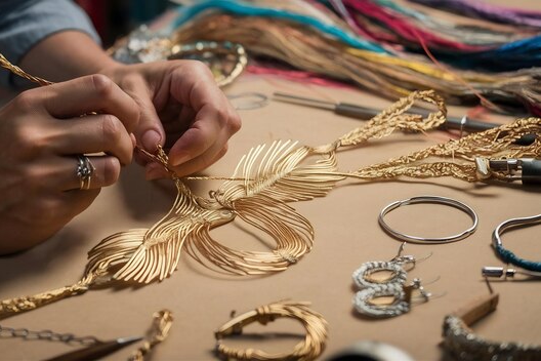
Depth estimate for the metal tool located at (374,112), please. Give it in cm. Return JSON.
Answer:
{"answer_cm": 76}
Which of these is closer to the viewer: the silver ring located at (434,201) or the silver chain? Return JSON.
Answer:
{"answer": "silver chain"}
For this image, determine the depth of the spot at pixel (184,293). Give it in cm. Return JSON.
Answer:
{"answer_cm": 59}
Depth estimate for the spot at pixel (481,206), please. Give it in cm. Return JSON.
Answer:
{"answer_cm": 65}
depth from camera for the pair of earrings
Give it in cm. Return JSON.
Answer:
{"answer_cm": 57}
Depth ordering question: the rhinestone hoop earring located at (385,291) in front of the spot at pixel (195,17) relative to the camera? Return JSON.
Answer:
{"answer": true}
Check whether the distance from the camera to the spot at pixel (385,252) is below 20 centimeters. Return JSON.
Answer:
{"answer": false}
